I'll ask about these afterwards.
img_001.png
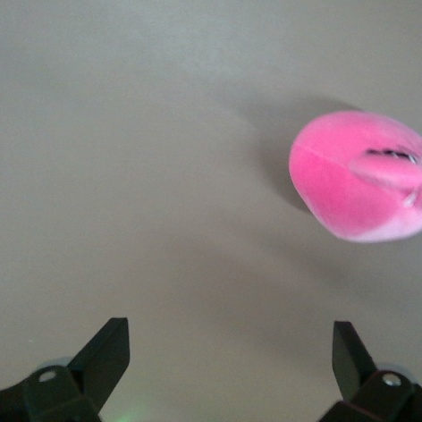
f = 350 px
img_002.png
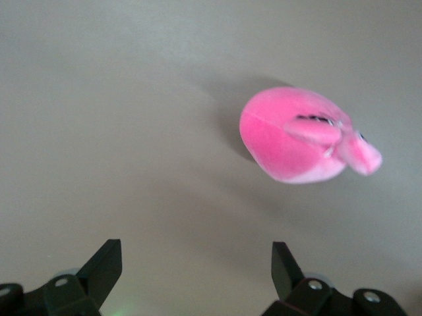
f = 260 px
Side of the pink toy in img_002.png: right.
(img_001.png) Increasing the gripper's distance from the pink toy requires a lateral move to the left.
